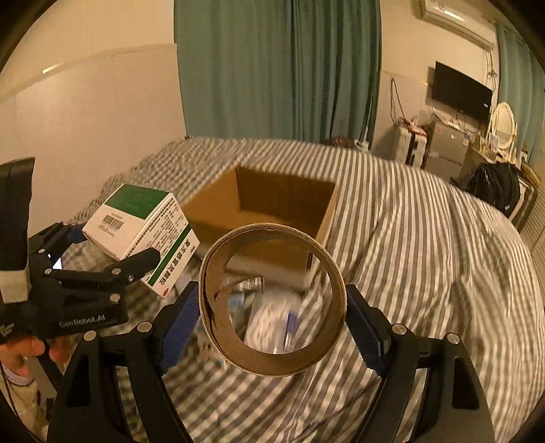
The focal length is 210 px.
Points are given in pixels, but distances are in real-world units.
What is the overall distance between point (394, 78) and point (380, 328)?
2.379m

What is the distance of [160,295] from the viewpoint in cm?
17.5

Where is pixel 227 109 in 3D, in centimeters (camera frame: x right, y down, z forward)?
(-29.0, -77.0, 118.0)

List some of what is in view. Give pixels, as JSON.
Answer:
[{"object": "open cardboard box", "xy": [269, 218]}, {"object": "brown cardboard tape ring", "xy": [273, 300]}]

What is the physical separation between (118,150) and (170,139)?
0.276 meters

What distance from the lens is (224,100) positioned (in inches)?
44.22

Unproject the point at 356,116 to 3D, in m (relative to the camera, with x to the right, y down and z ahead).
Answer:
(0.926, -1.245, 1.956)

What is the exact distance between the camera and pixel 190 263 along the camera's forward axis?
368 millimetres

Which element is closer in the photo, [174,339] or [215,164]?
[174,339]

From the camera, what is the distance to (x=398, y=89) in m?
1.482

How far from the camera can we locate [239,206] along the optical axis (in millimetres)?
486

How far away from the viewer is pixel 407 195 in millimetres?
466

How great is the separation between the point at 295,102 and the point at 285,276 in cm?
229.1

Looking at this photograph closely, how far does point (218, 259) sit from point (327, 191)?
0.315 meters

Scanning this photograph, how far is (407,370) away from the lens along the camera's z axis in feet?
0.149

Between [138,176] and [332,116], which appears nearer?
[138,176]

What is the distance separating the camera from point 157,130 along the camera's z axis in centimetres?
72.0

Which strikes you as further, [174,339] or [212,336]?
[212,336]
